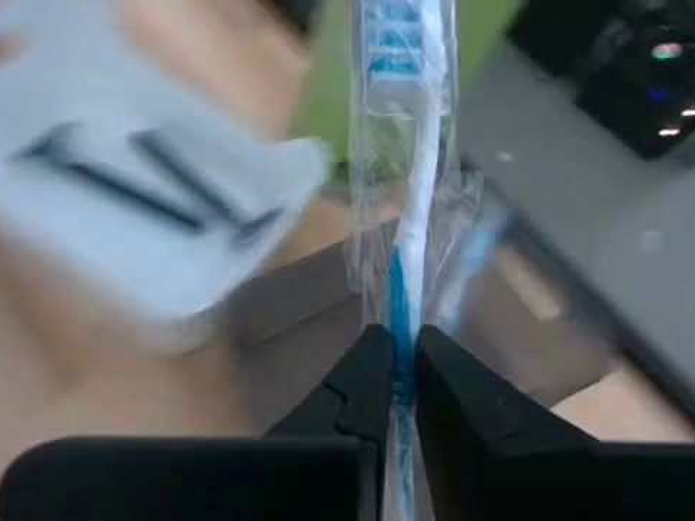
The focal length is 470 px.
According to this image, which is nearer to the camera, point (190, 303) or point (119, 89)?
point (190, 303)

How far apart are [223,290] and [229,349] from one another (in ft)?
0.247

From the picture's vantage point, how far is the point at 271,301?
30.1 centimetres

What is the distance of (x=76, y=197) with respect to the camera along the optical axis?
11.75 inches

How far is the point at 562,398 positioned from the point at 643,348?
0.144 metres

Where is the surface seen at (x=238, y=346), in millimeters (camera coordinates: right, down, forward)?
(-65, 52, 283)

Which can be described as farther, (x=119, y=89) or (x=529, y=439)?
(x=119, y=89)

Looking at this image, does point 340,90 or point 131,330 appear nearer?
point 131,330

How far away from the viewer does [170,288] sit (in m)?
0.289

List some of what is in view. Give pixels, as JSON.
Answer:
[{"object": "wrapped toothbrush", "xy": [404, 174]}]

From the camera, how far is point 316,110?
1.098ft

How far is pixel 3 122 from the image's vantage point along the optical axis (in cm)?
28.6

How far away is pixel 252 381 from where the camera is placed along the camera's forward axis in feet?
0.904

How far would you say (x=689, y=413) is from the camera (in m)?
0.353

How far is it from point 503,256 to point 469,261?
3.0 centimetres

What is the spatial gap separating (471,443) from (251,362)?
0.233m

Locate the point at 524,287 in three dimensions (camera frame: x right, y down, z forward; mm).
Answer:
(120, 18, 312)

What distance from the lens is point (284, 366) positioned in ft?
0.933
